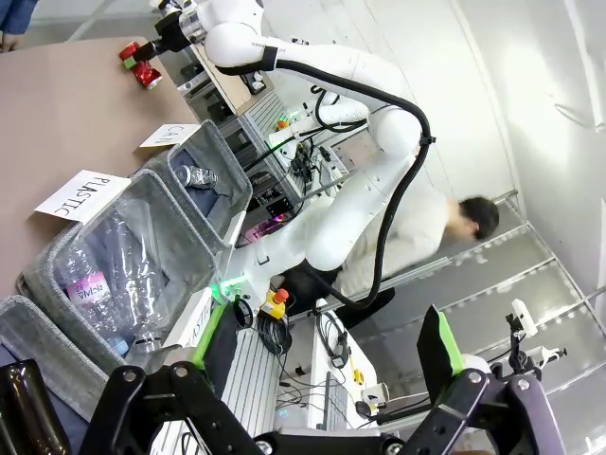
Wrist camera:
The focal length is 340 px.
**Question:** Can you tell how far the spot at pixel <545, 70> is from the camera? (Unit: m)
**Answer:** approximately 1.5 meters

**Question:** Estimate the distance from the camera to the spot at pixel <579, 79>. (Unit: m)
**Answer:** approximately 1.2 meters

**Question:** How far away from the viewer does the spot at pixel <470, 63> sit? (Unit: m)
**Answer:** approximately 2.2 meters

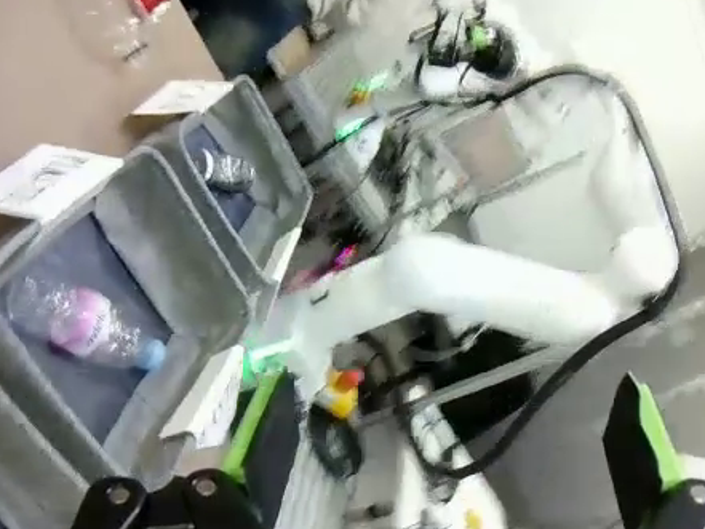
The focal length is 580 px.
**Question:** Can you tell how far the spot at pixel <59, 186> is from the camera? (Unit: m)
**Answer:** approximately 0.4 meters

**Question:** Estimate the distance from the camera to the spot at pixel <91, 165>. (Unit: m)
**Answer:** approximately 0.5 meters

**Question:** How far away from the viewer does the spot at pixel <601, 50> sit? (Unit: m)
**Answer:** approximately 2.4 meters

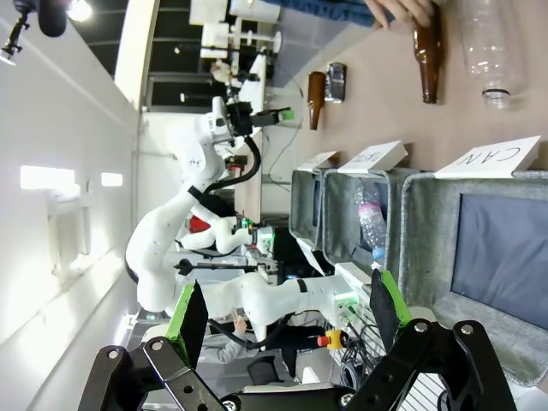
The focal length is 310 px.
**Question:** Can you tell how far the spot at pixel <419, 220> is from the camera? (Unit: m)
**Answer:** approximately 0.4 meters

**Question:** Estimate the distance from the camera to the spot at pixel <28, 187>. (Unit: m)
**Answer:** approximately 2.0 meters

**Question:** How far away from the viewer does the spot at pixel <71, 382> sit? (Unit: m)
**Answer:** approximately 2.1 meters

